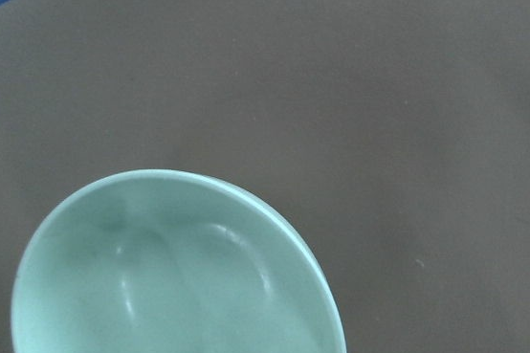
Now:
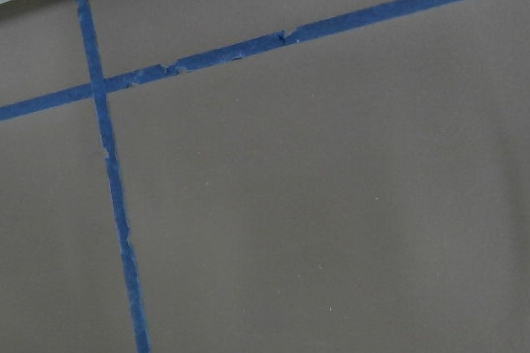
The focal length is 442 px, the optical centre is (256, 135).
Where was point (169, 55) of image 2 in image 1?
out of view
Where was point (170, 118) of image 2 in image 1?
out of view
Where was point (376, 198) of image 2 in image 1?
out of view
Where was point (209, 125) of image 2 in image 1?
out of view
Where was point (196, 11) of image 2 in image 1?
out of view
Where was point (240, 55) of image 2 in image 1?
out of view
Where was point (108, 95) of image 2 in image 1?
out of view
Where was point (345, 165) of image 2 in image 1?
out of view
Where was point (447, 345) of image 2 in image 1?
out of view
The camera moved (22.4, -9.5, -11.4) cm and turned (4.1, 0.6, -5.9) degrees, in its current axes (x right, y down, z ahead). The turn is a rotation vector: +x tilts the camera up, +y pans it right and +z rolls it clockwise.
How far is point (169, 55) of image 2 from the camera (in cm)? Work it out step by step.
Same point in image 1: out of view, so can't triangulate
Depth ~ 29.0 cm
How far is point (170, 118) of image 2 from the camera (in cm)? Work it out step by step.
Same point in image 1: out of view, so can't triangulate
Depth ~ 28.9 cm
